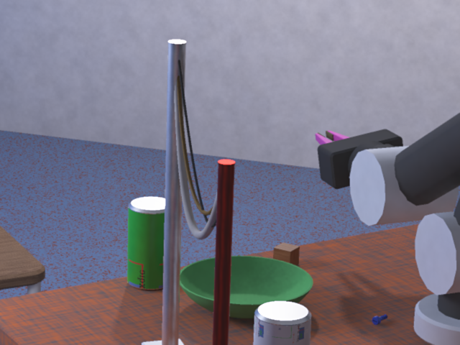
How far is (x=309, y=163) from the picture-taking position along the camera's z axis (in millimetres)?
5384

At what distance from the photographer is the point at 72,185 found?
507.6 centimetres

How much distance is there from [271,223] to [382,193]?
2.757 metres

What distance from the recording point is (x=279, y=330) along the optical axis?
1.669 meters

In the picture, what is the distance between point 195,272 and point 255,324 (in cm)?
38.4

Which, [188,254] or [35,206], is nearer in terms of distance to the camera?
[188,254]

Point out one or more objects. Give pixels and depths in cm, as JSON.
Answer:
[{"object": "can", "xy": [146, 244], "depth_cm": 204.9}, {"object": "cube", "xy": [287, 253], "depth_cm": 217.2}]

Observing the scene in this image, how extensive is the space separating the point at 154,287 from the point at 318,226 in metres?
2.708

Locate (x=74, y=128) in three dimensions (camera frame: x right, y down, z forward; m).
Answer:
(-0.602, -0.171, 5.640)

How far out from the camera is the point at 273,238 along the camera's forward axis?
461.1cm

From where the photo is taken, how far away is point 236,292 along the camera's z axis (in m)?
2.068

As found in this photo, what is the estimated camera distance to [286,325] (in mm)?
1668

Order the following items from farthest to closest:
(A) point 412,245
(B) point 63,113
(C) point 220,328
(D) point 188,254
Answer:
(B) point 63,113 → (D) point 188,254 → (A) point 412,245 → (C) point 220,328

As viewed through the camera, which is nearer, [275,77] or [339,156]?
[339,156]

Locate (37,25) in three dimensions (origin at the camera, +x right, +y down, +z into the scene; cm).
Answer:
(-73.8, -56.2, 557.1)

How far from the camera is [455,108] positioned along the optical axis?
5.161 metres

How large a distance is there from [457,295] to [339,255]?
0.358 meters

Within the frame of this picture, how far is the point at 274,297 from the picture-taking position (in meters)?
2.053
